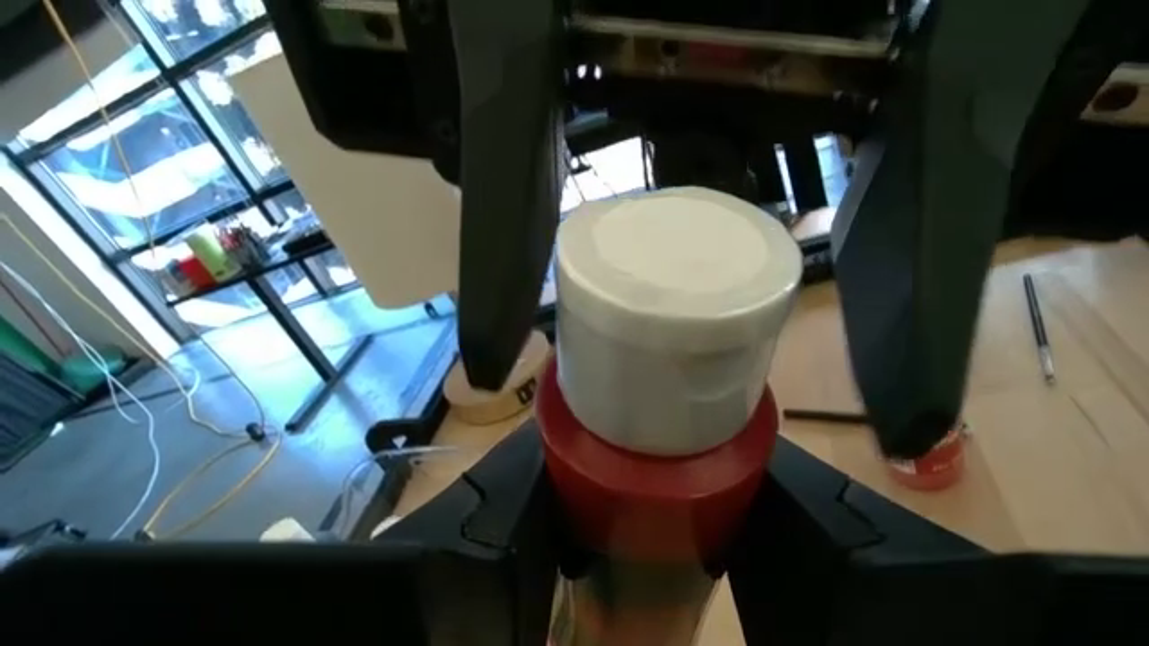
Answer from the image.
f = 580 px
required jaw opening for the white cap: 23 millimetres.
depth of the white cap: 62 millimetres.
